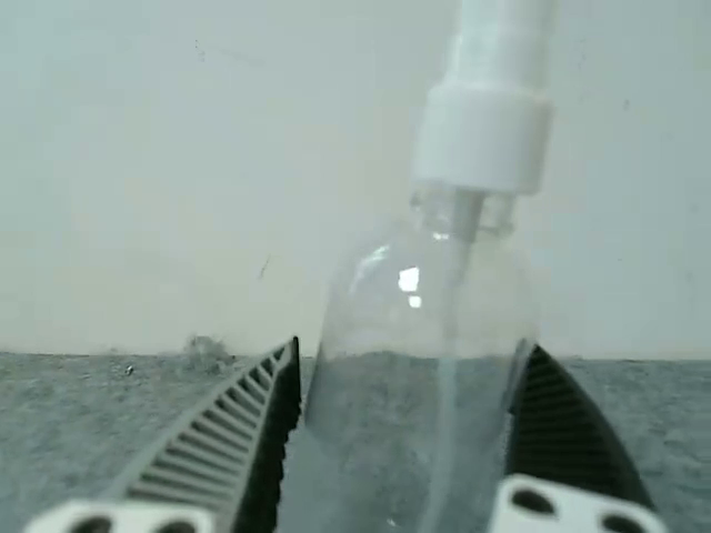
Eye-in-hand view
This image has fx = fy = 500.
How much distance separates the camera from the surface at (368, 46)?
I'd estimate 8.5 in.
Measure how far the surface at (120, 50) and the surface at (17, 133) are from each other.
Approximately 2.7 in.
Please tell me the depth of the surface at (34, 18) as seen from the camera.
Approximately 8.8 in.
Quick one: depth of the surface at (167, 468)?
Maybe 3.3 in.
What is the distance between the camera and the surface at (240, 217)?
It's 9.5 in away.
